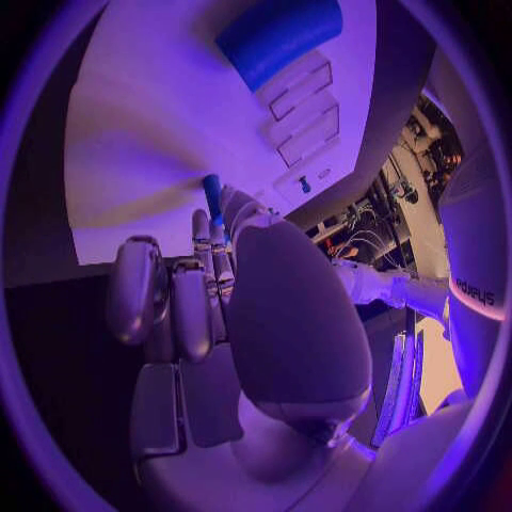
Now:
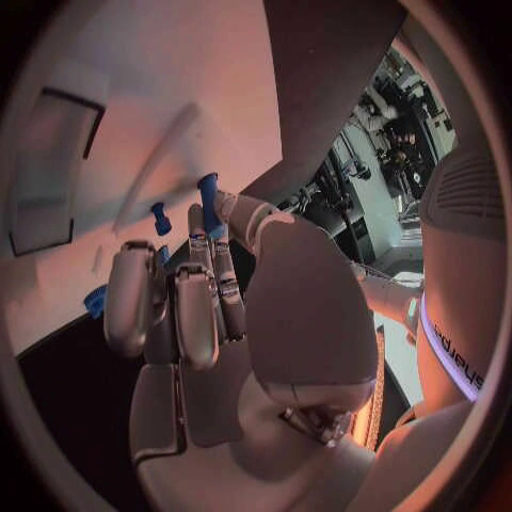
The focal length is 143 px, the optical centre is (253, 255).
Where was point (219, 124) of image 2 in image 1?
[340, 147]
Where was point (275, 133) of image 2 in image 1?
[356, 155]
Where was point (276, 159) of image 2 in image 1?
[351, 171]
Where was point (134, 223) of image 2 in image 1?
[287, 183]
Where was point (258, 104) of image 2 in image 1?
[355, 140]
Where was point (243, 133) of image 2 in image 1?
[345, 153]
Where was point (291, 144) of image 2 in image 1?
[360, 162]
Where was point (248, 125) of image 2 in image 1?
[348, 149]
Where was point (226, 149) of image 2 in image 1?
[336, 159]
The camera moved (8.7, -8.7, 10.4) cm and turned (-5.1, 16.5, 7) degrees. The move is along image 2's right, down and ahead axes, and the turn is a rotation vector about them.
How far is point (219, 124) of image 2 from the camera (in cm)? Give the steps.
In image 1: (340, 147)
Lens distortion: too large to triangulate
Depth ~ 8.2 cm
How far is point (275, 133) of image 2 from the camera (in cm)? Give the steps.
In image 1: (356, 155)
Lens distortion: too large to triangulate
Depth ~ 13.2 cm
